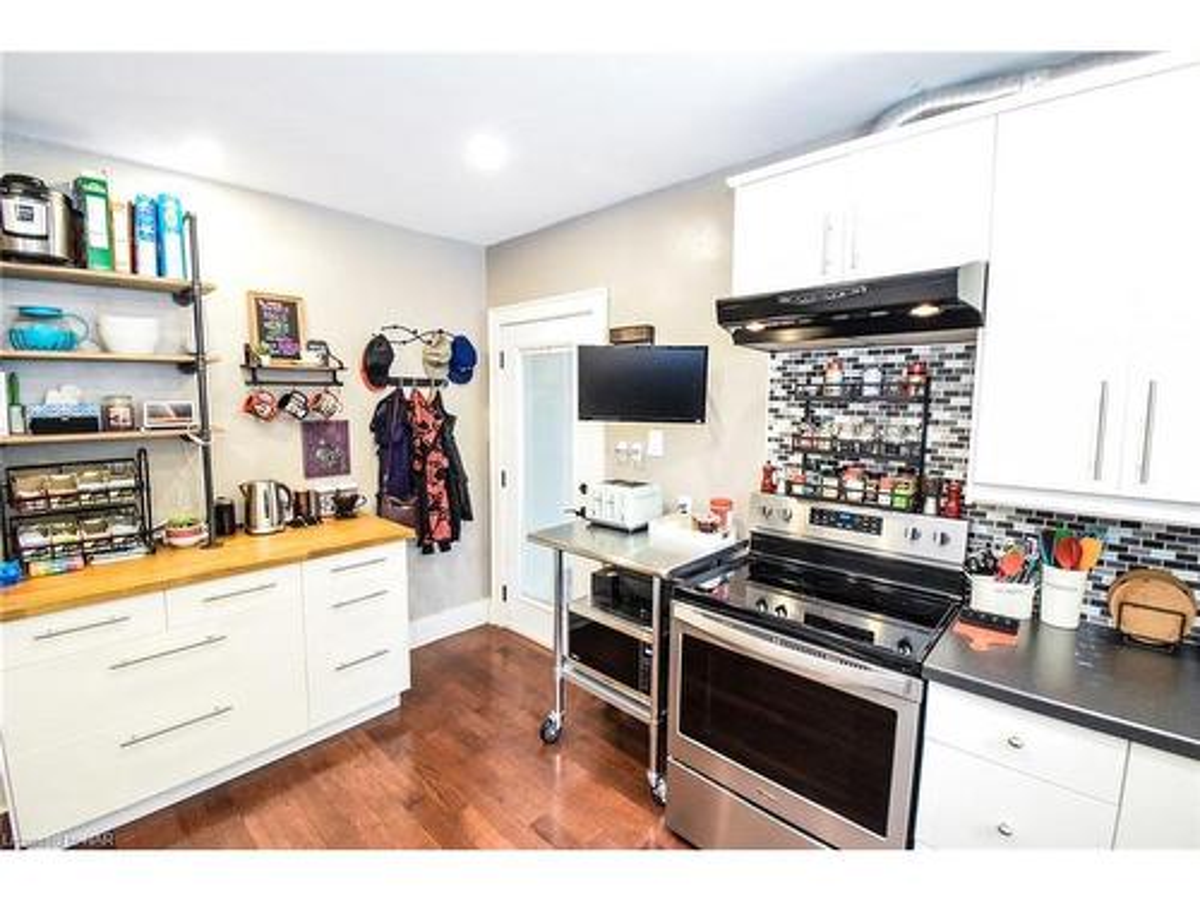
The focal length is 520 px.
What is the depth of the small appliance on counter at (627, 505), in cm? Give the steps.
Endpoints: (583, 503), (662, 507)
Actual size ≈ 35.1 cm
Size in pixels = sqrt((662 - 583)^2 + (507 - 503)^2) = 79 px
Depth = focal length * actual size / size in pixels = 520 * 35.1 / 79 = 231.0 cm
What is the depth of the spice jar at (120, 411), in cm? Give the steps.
Endpoints: (117, 395), (117, 432)
Actual size ≈ 14.3 cm
Size in pixels = 432 - 395 = 37 px
Depth = focal length * actual size / size in pixels = 520 * 14.3 / 37 = 201.0 cm
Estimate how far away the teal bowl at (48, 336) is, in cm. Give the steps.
Endpoints: (8, 336), (80, 336)
Actual size ≈ 25.5 cm
Size in pixels = 80 - 8 = 72 px
Depth = focal length * actual size / size in pixels = 520 * 25.5 / 72 = 184.2 cm
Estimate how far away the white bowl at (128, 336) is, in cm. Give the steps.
Endpoints: (97, 332), (160, 336)
Actual size ≈ 24.6 cm
Size in pixels = sqrt((160 - 97)^2 + (336 - 332)^2) = 63 px
Depth = focal length * actual size / size in pixels = 520 * 24.6 / 63 = 203.0 cm
